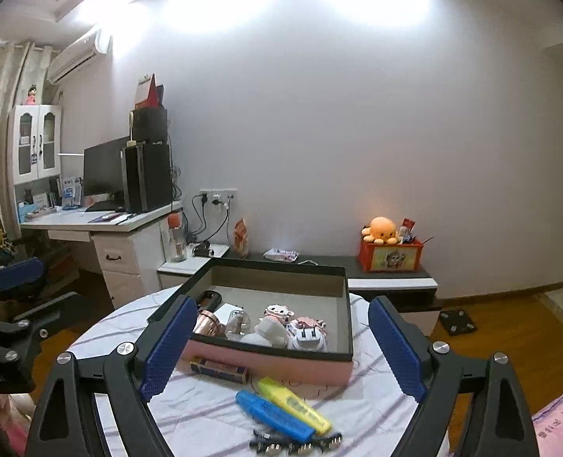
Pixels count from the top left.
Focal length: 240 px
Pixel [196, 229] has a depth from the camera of 148.4 cm.
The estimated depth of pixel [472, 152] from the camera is 114.0 cm.
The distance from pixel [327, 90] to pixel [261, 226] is 88.1 cm.
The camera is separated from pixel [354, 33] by 104.4 cm.
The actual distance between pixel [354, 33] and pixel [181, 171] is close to 137.8 cm.
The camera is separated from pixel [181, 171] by 140.3 cm.
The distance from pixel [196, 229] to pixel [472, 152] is 186.4 cm.
